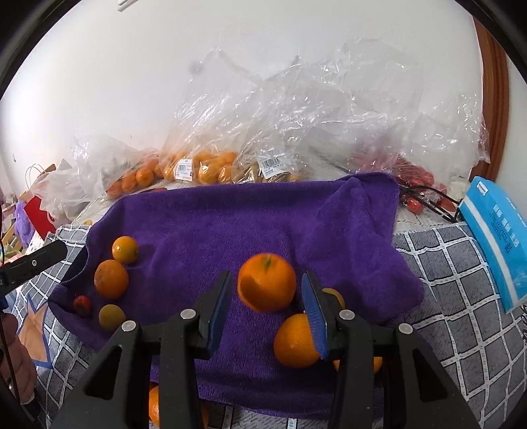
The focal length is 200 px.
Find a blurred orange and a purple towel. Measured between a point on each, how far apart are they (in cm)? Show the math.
Blurred orange: at (267, 287), depth: about 12.8 cm
Purple towel: at (250, 218), depth: about 23.0 cm
Difference across the image: about 5.2 cm
Depth difference = 23.0 - 12.8 = 10.2 cm
Total distance = sqrt(difference across the image^2 + depth difference^2) = sqrt(5.2^2 + 10.2^2) = 11.4 cm
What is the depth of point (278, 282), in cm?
12.9
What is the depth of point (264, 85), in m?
0.27
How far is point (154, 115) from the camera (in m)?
0.35
